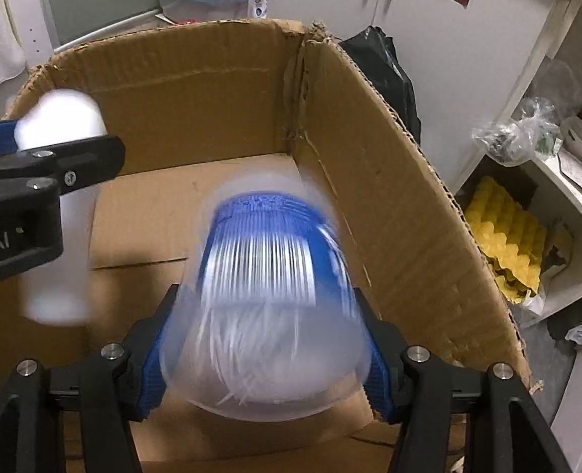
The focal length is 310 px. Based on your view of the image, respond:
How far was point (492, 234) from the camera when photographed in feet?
2.251

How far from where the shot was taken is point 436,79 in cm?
52.1

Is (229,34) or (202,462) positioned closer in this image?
(202,462)

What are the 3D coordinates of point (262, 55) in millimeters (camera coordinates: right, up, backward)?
(-20, 139, -209)

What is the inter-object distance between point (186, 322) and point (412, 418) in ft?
0.218

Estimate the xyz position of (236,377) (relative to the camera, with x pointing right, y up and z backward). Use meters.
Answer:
(-0.014, -0.037, -0.075)

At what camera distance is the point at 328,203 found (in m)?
0.249

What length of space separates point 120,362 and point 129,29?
1.343m

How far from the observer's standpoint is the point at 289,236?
0.090 metres

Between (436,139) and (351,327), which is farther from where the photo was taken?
(436,139)

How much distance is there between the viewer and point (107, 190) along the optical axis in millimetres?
263

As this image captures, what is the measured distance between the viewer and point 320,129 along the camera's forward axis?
236 millimetres

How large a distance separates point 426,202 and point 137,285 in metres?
0.214

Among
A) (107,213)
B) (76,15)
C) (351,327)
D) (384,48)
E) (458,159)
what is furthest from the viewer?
(76,15)

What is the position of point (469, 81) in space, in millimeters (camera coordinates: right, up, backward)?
(351, 286, -469)

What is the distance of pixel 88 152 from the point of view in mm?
89

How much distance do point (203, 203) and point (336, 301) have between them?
0.697 ft

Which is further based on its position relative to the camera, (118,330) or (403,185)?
(118,330)

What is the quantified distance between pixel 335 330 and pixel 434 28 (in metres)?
0.619

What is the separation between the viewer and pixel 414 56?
52.6 cm

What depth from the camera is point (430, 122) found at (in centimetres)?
59.6

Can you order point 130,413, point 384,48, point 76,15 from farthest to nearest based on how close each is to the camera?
point 76,15
point 384,48
point 130,413

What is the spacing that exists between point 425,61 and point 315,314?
629 mm
